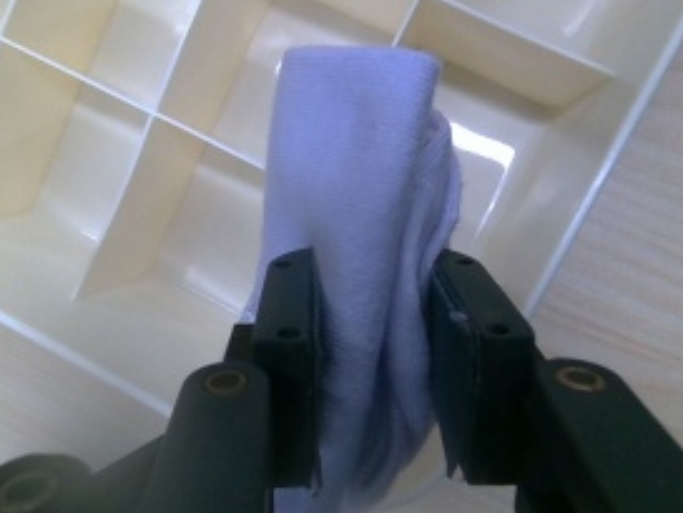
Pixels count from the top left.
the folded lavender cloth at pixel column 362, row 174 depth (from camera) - 0.091 m
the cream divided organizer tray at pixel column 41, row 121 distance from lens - 0.199 m
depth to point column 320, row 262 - 0.096 m
